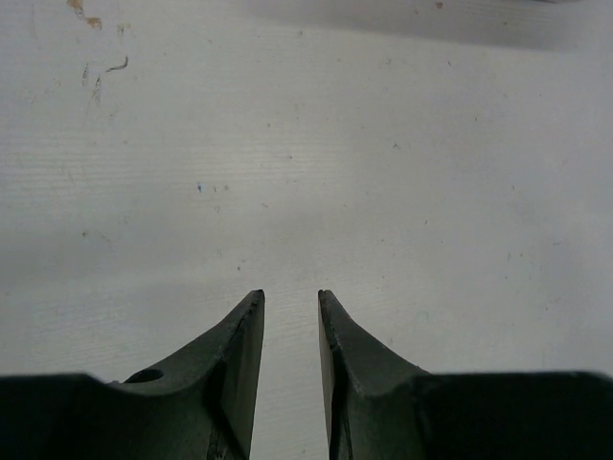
In this photo, does pixel (567, 40) lie less than 20cm from the point the shot was taken from?
no

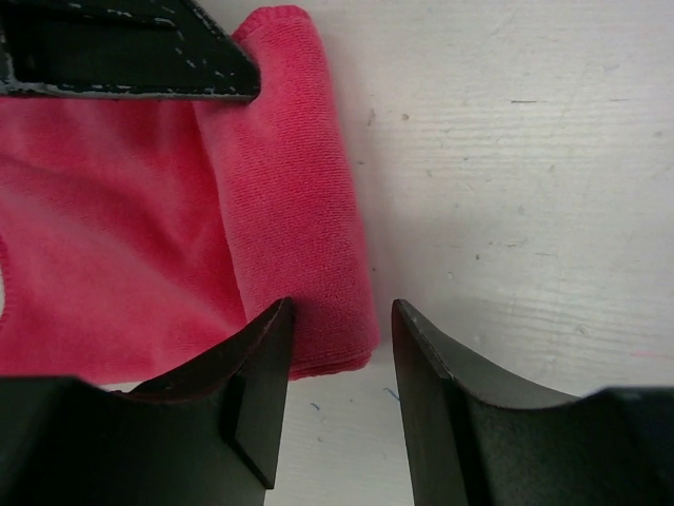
In this photo, does pixel (417, 466) lie less than 7.3cm from the point the shot was taken from?
no

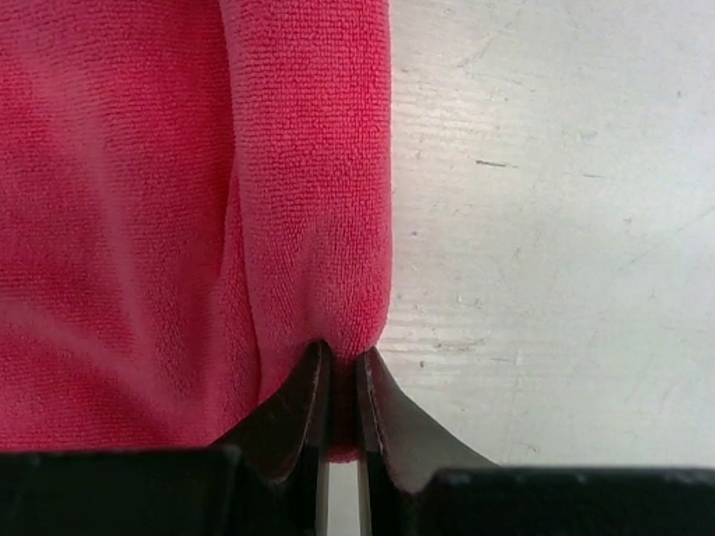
In this photo, does pixel (481, 10) lie less than 33cm from the point the shot was taken from?
yes

